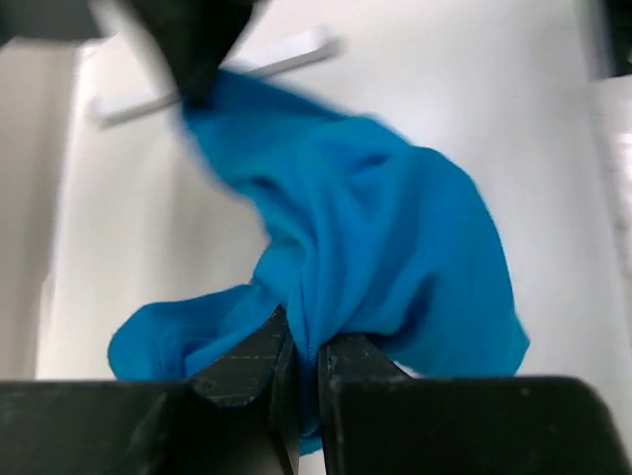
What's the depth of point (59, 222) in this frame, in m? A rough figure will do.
around 0.65 meters

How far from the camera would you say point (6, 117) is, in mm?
around 659 millimeters

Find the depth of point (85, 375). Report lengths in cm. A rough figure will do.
around 58 centimeters

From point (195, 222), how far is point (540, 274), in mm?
around 400 millimeters

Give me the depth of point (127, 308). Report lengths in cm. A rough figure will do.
around 57 centimeters

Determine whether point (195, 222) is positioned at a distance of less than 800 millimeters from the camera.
yes

